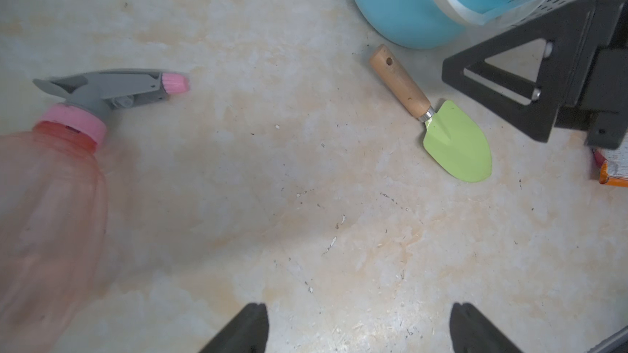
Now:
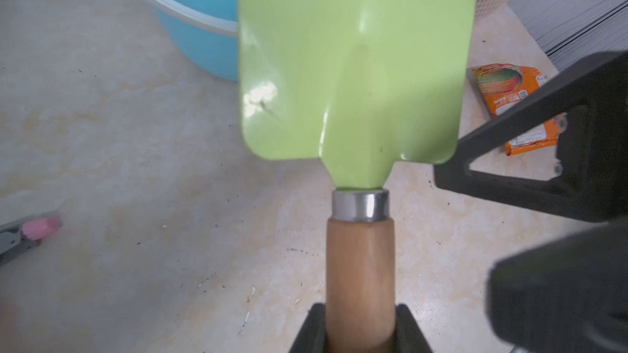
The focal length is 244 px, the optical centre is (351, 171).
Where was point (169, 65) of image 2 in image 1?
out of view
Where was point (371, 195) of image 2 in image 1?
moved
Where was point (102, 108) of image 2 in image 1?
out of view
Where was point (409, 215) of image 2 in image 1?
[495, 206]
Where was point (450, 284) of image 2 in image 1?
[517, 286]
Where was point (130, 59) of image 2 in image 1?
out of view
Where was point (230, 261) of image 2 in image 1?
[328, 183]
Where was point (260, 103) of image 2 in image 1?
moved
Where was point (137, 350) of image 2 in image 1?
[233, 233]
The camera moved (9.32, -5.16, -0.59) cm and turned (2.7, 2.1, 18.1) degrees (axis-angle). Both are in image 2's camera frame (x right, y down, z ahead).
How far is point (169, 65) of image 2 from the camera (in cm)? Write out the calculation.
Same point in image 1: out of view, so can't triangulate
Estimated depth ≈ 27.7 cm
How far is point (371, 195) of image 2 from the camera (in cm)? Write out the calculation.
Same point in image 1: it moved, so can't triangulate
Estimated depth ≈ 6.8 cm
